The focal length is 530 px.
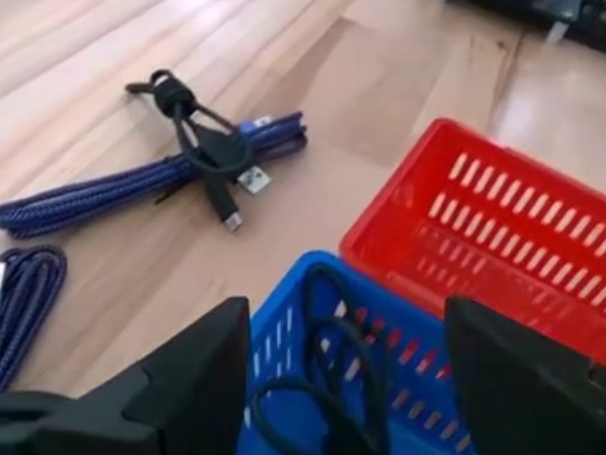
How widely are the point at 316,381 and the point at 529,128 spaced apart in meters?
0.264

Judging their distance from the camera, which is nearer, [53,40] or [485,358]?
[485,358]

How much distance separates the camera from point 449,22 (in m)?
0.459

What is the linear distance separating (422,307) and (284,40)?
0.896 feet

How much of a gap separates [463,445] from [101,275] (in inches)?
6.52

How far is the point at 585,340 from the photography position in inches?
9.90

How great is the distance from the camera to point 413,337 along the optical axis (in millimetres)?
186

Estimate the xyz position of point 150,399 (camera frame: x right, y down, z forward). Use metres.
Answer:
(-0.019, 0.021, 0.065)

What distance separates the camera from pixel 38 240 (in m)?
0.239

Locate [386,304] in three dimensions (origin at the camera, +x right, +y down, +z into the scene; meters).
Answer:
(0.029, 0.027, 0.183)

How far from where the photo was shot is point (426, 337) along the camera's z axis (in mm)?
183

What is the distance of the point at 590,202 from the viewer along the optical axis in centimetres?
23.9

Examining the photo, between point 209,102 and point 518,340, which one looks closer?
point 518,340

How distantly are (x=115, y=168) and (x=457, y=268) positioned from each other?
183 mm

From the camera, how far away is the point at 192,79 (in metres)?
0.341

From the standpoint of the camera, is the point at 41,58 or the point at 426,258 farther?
the point at 41,58

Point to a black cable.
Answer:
[339,399]

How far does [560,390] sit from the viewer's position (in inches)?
2.61
